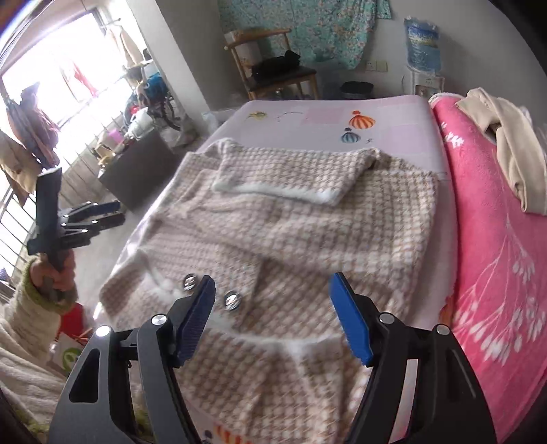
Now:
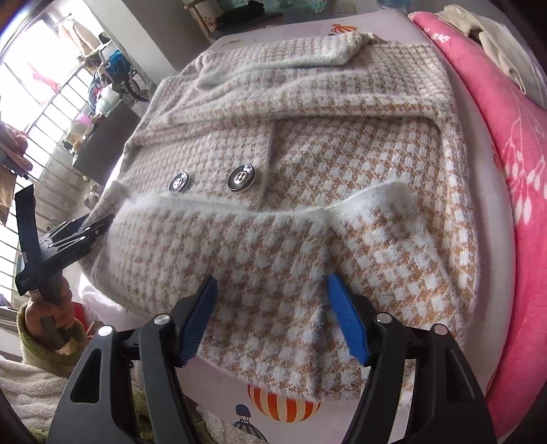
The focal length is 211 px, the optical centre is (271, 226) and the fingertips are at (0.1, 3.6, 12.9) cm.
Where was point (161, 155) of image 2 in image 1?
[178, 243]
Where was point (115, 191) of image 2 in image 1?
[137, 259]
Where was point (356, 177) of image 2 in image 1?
[309, 319]
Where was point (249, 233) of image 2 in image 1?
[227, 347]
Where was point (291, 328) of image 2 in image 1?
[243, 400]
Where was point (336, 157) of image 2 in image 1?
[301, 299]
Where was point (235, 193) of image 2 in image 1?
[226, 310]
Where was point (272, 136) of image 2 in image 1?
[260, 269]
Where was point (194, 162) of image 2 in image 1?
[203, 266]
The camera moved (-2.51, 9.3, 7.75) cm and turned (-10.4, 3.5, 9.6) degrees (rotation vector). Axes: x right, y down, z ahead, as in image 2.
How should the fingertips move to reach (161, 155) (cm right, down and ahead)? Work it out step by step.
Match in image 1: (178, 243)
Lens distortion: too large to triangulate
Estimated depth ≈ 24.8 cm
Right of the camera ≈ -15.1 cm
Down from the camera ≈ -9.6 cm
From the fingertips = (right, down, depth) - fingertips = (-15.1, -9.6, 24.8) - (0.1, 3.6, 12.9) = (-15.2, -13.2, 11.9) cm
Would closing now pinch that exact spot? no
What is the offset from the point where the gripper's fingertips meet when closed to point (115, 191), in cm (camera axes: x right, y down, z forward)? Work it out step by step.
Match in image 1: (137, 259)
Lens distortion: too large to triangulate
Estimated depth ≈ 23.2 cm
Right of the camera ≈ -21.9 cm
Down from the camera ≈ -4.8 cm
From the fingertips = (right, down, depth) - fingertips = (-21.9, -4.8, 23.2) - (0.1, 3.6, 12.9) = (-22.0, -8.4, 10.3) cm
Would closing now pinch that exact spot? no
